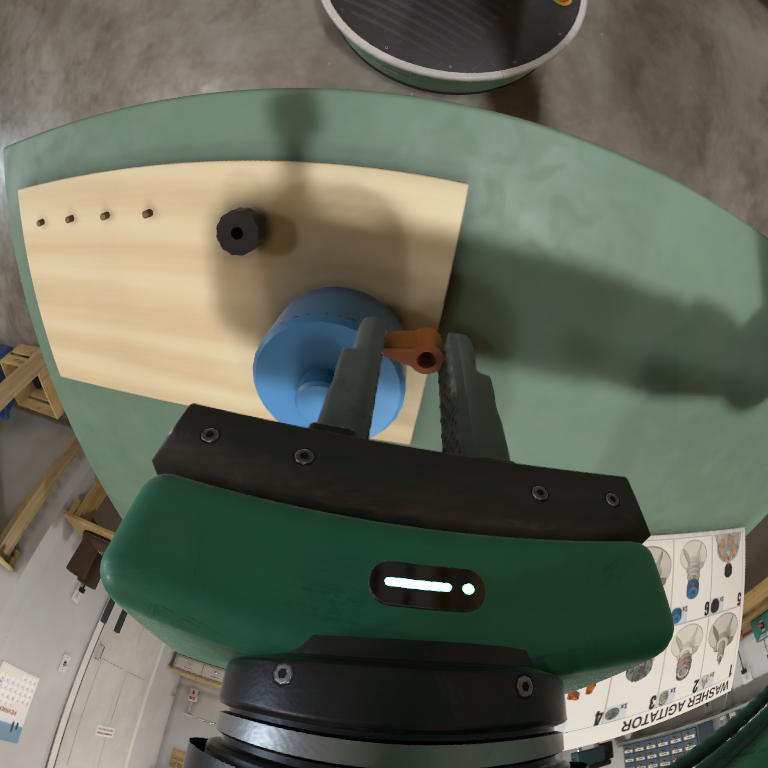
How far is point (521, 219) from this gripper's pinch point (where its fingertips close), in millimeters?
124

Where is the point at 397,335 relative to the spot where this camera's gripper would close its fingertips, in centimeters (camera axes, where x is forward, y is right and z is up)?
(0.0, -0.7, 0.4)

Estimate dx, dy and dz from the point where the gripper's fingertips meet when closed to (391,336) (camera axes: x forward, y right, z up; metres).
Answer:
(-0.001, -0.010, 0.004)

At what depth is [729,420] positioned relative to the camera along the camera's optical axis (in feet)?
0.93

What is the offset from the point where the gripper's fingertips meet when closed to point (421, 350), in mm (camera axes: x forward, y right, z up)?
(-10, 3, -3)

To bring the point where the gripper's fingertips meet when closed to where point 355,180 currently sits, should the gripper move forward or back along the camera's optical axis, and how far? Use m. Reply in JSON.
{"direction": "forward", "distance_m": 0.035}

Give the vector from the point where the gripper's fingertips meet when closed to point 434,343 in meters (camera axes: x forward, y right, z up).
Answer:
(-0.009, 0.008, 0.000)

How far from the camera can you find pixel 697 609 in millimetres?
347

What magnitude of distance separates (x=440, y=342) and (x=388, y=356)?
2.4 centimetres

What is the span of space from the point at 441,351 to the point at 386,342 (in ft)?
0.08

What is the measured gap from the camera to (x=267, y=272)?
23.6 cm

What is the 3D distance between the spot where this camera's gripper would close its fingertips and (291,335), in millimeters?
80

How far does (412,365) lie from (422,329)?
0.02m

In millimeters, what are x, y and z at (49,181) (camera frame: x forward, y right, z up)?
(196, -287, 174)

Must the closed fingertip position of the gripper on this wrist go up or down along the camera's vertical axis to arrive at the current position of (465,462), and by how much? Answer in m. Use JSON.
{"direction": "down", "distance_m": 0.034}

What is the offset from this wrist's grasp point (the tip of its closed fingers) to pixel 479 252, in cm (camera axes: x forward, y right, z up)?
(6.3, 4.9, 6.8)

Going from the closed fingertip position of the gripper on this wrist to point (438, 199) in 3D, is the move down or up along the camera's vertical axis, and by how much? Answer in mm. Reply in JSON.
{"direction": "up", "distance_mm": 92}

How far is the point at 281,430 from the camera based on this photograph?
77mm

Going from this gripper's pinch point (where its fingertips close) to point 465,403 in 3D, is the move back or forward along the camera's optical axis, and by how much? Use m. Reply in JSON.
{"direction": "back", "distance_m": 0.045}

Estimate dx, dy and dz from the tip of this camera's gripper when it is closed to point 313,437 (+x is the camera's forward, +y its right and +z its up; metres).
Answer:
(-0.086, -0.028, -0.028)
